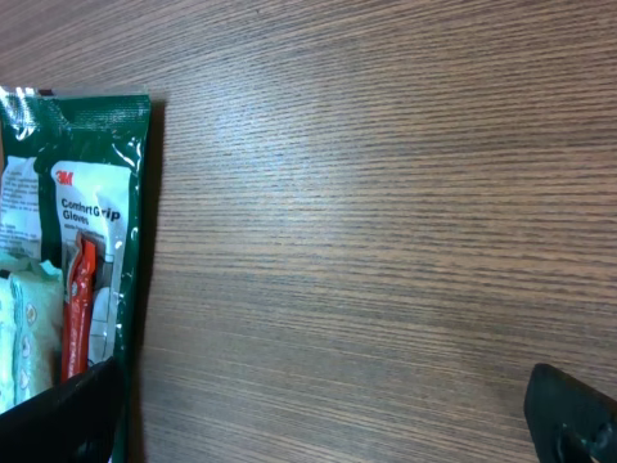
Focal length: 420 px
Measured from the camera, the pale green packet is 23.7 cm away.
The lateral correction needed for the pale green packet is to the left.
